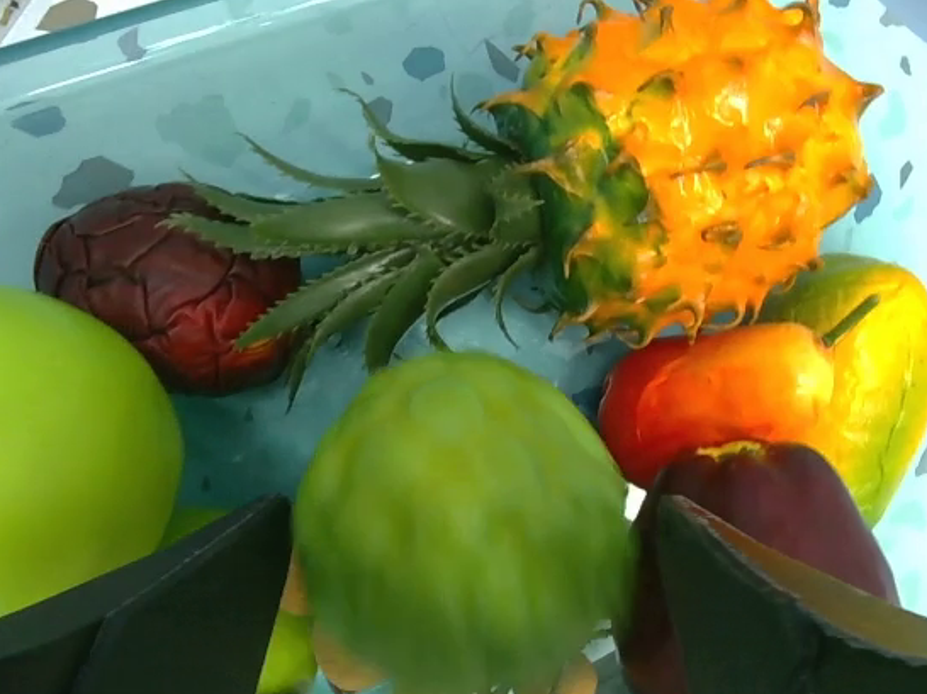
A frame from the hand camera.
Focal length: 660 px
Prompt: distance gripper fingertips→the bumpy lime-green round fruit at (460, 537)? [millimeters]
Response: roughly 29 mm

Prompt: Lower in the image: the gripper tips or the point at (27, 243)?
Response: the gripper tips

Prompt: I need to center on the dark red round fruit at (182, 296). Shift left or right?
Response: left

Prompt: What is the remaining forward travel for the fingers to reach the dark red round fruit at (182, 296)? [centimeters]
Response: roughly 5.7 cm

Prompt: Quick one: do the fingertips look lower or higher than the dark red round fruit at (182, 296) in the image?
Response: lower

